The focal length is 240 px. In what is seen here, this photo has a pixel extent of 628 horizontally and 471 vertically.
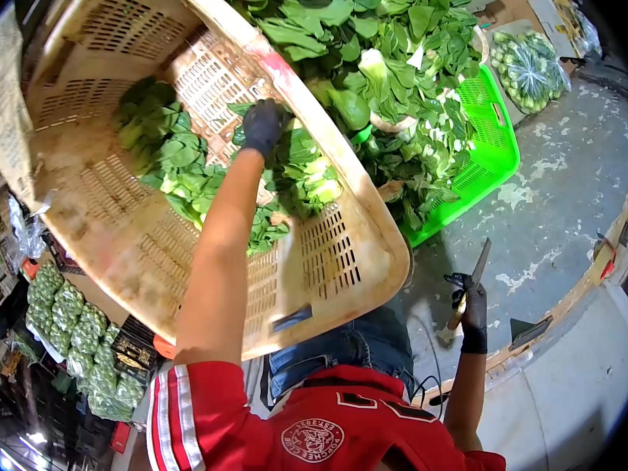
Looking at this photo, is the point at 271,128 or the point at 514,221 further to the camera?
the point at 514,221

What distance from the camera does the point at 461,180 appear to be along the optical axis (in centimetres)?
91.6

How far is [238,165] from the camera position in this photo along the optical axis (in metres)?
0.35

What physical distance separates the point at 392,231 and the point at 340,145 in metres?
0.12

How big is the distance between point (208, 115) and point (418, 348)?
89.8cm

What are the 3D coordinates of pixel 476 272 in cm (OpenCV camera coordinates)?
(33.4, 7.4, 40.8)

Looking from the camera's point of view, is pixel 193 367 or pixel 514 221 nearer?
pixel 193 367

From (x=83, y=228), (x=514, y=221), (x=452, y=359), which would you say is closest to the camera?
(x=83, y=228)

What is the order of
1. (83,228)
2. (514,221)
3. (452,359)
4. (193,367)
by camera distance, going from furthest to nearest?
(514,221), (452,359), (83,228), (193,367)

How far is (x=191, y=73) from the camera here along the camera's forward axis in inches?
16.88

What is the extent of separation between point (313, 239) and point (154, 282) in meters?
0.38

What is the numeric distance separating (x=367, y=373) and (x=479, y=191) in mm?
901

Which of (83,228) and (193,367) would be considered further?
(83,228)

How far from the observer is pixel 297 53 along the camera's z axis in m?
0.24

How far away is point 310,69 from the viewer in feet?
1.24

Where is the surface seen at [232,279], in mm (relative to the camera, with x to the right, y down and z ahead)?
(-89, 48, 252)

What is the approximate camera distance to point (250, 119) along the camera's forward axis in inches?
16.32

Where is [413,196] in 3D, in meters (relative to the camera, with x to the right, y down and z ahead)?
(0.371, -0.145, 0.840)

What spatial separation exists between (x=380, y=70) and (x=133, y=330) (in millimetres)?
2132

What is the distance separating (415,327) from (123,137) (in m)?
1.04

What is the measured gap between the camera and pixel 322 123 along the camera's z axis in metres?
0.21

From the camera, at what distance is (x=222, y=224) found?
281 mm

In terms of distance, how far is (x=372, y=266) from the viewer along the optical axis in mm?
382
